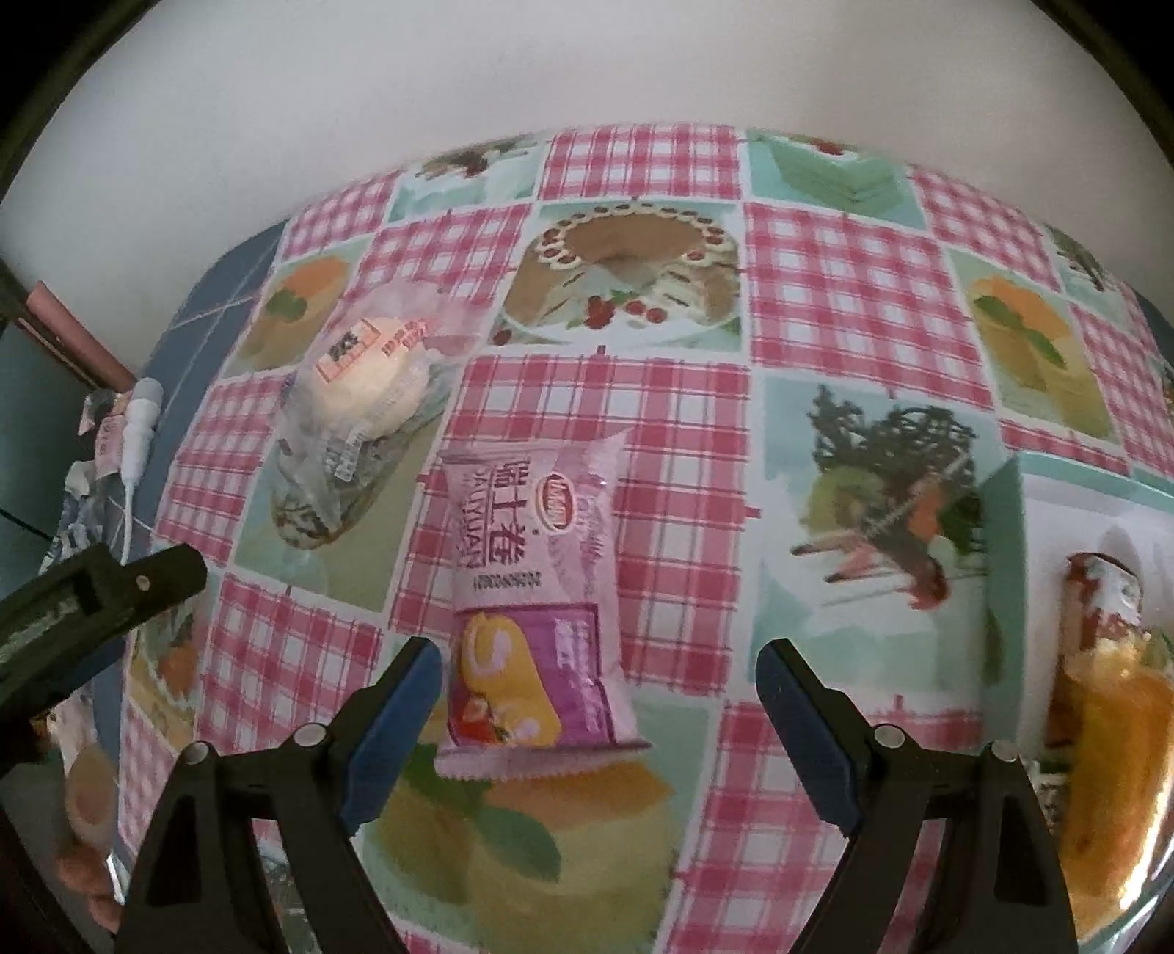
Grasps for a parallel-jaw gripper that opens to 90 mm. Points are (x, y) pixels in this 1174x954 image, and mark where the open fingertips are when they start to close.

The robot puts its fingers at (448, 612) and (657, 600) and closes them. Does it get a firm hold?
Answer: Yes

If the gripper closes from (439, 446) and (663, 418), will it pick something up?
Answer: No

